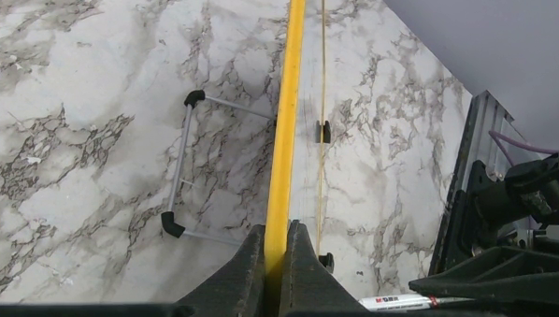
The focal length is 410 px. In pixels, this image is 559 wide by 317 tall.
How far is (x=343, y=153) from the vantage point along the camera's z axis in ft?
1.673

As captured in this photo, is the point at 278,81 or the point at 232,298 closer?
the point at 232,298

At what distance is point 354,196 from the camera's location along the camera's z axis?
487mm

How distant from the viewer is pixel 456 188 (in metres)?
0.606

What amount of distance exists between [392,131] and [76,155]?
0.417 metres

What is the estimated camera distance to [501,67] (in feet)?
2.524

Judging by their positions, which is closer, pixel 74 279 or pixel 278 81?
pixel 74 279

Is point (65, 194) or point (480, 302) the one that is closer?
point (480, 302)

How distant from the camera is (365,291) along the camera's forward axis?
431 millimetres

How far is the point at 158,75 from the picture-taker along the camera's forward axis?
41.8 cm

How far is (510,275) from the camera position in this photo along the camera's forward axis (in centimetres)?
25.5

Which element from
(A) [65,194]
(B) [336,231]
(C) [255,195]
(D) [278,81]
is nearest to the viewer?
(A) [65,194]

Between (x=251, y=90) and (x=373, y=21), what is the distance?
33.6cm

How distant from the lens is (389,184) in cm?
53.1

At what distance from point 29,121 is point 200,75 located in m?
0.173

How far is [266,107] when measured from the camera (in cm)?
47.8

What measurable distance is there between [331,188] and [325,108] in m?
0.115

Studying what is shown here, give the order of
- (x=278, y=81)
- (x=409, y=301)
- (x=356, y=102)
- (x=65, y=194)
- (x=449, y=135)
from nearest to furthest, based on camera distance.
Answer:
(x=409, y=301), (x=65, y=194), (x=278, y=81), (x=356, y=102), (x=449, y=135)

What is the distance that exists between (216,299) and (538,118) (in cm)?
90.1

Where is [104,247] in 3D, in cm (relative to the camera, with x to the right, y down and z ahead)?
(-13.6, 6.9, 31.7)

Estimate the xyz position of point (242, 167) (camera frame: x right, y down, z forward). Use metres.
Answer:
(-0.037, 0.010, 0.420)

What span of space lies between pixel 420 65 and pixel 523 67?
21.1 centimetres

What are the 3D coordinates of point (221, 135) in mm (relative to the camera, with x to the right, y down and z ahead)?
(-60, -24, 424)
